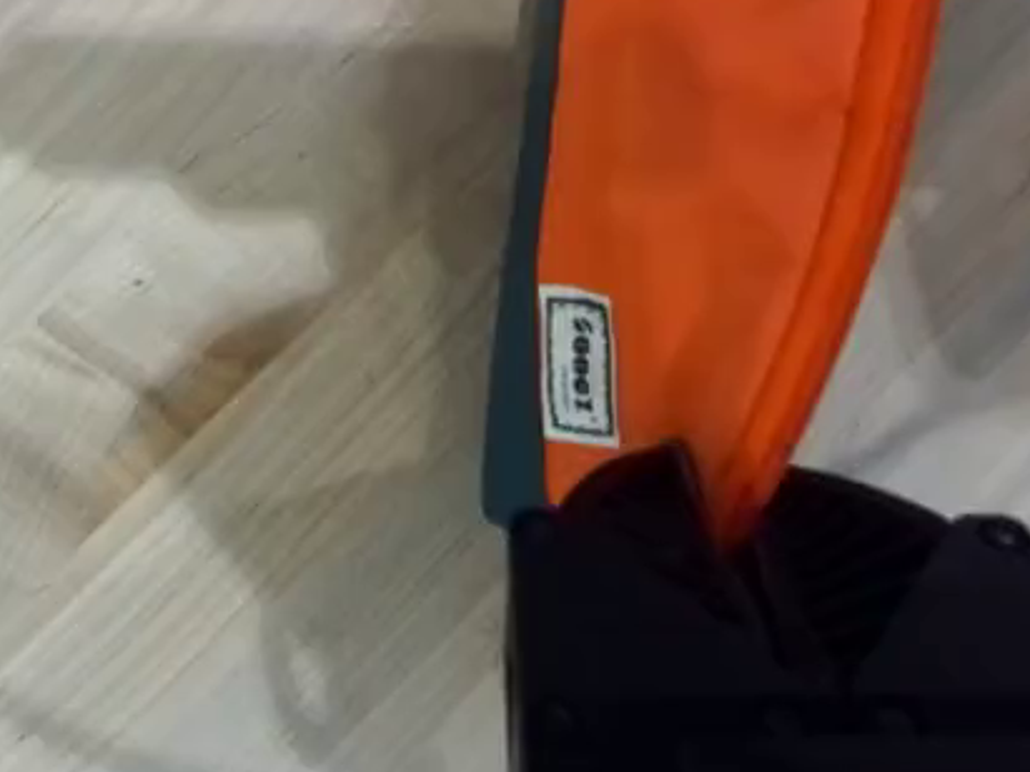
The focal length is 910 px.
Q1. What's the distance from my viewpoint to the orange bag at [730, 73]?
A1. Approx. 7.2 in.

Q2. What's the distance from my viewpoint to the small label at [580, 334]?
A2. Approx. 8.0 in.

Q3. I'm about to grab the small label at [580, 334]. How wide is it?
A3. Approx. 0.7 in.

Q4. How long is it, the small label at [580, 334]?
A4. Approx. 1.3 in.

